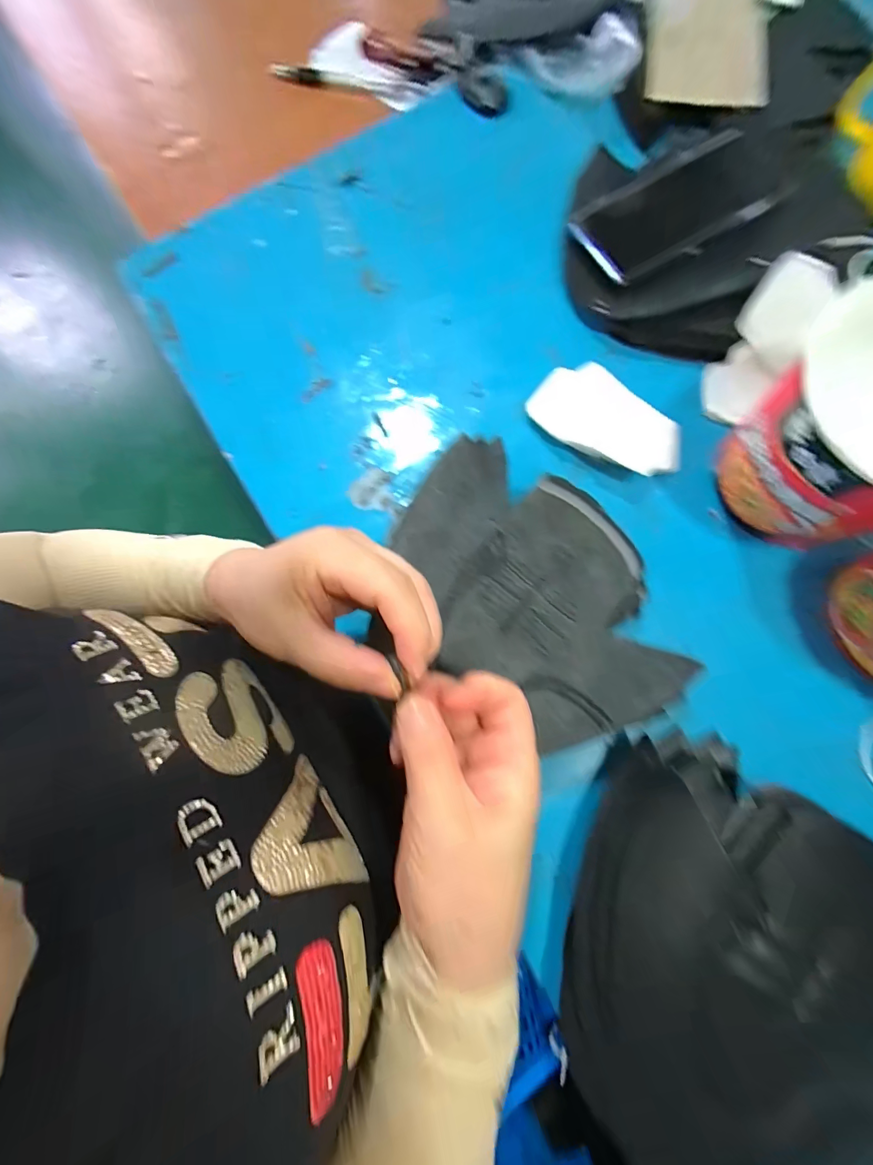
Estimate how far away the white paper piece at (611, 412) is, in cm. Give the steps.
Edges: (547, 375), (672, 472)
Actual size across the line of sight ≈ 11.9 cm
Size in the image = √((672 − 547)² + (472 − 375)²) = 158 px
Focal length ≈ 400 px
Depth = focal length × actual size / size in the image = 400 × 11.9 / 158 = 30.1 cm
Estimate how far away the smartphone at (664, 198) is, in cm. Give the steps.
Edges: (587, 255), (772, 153)
Actual size across the line of sight ≈ 16.4 cm
Size in the image = √((772 − 587)² + (255 − 153)²) = 211 px
Depth = focal length × actual size / size in the image = 400 × 16.4 / 211 = 31.1 cm
